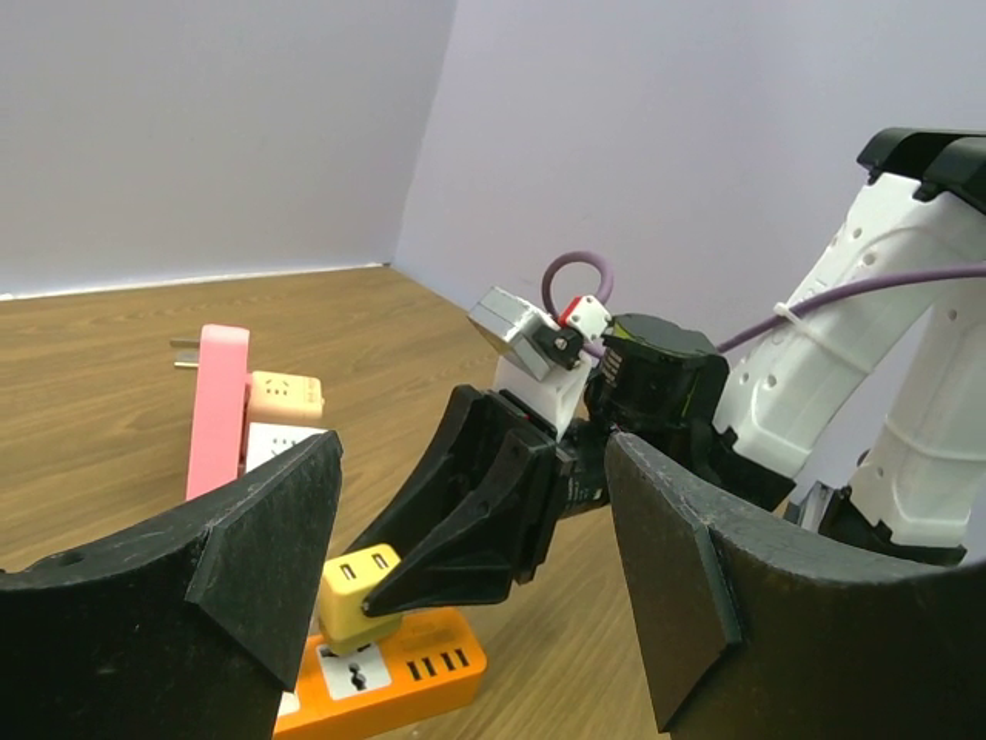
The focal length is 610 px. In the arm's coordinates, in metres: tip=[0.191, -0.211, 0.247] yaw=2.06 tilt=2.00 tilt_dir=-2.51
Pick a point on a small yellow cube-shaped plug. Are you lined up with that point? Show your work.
Small yellow cube-shaped plug: at (350, 577)
Where the gripper would land, going straight down: below the picture
Offset right in the picture ≈ -0.022 m
Offset up in the picture ≈ 0.105 m
Picture right, in the arm's axes = (cos(yaw), sin(yaw)) = (cos(2.06), sin(2.06)) = (-0.470, 0.883)
Picture up, in the arm's axes = (-sin(yaw), cos(yaw)) = (-0.883, -0.470)
Move = offset right * picture right + offset up * picture up = -0.022 * (-0.470, 0.883) + 0.105 * (-0.883, -0.470) = (-0.082, -0.069) m
Target = tip + move = (0.191, -0.211) + (-0.082, -0.069) = (0.109, -0.280) m
Distance to move = sqrt((-0.082)^2 + (-0.069)^2) = 0.107 m
Lined up (within 0.02 m)? 0.107 >= 0.02, so no
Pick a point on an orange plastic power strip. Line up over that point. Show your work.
Orange plastic power strip: at (422, 671)
Where the gripper would land, going straight down: below the picture
Offset right in the picture ≈ 0.030 m
Offset up in the picture ≈ 0.107 m
Picture right, in the arm's axes = (cos(yaw), sin(yaw)) = (cos(2.06), sin(2.06)) = (-0.470, 0.883)
Picture up, in the arm's axes = (-sin(yaw), cos(yaw)) = (-0.883, -0.470)
Move = offset right * picture right + offset up * picture up = 0.030 * (-0.470, 0.883) + 0.107 * (-0.883, -0.470) = (-0.109, -0.024) m
Target = tip + move = (0.191, -0.211) + (-0.109, -0.024) = (0.082, -0.235) m
Distance to move = sqrt((-0.109)^2 + (-0.024)^2) = 0.112 m
Already lined up (within 0.02 m)? 0.112 >= 0.02, so no
